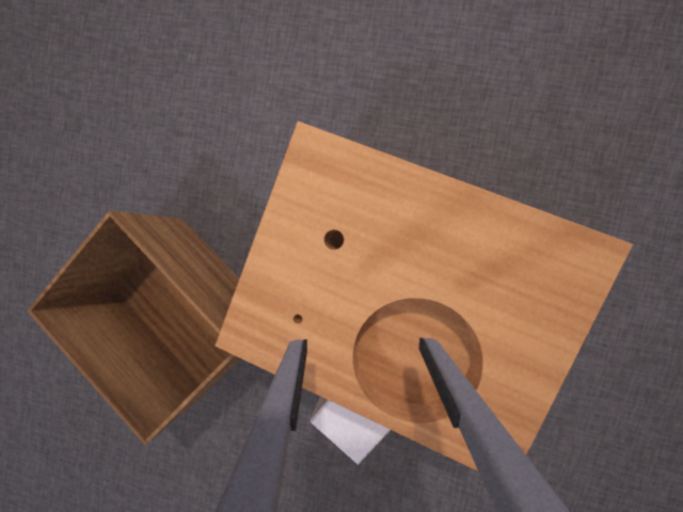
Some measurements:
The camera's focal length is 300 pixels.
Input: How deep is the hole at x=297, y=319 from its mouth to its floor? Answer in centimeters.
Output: approximately 0.6 cm
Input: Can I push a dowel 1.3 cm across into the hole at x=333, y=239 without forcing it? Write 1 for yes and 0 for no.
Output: 0
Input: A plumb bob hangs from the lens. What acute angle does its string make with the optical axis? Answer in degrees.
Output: approximately 9 deg
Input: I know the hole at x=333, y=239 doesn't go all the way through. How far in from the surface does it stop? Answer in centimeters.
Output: approximately 1.7 cm
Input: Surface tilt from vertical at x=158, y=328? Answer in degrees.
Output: approximately 88 deg
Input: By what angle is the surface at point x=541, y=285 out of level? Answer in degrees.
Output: approximately 0 deg
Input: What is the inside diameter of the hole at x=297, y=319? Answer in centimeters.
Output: approximately 0.4 cm
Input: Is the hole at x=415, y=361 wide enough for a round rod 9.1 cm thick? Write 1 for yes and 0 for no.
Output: 0
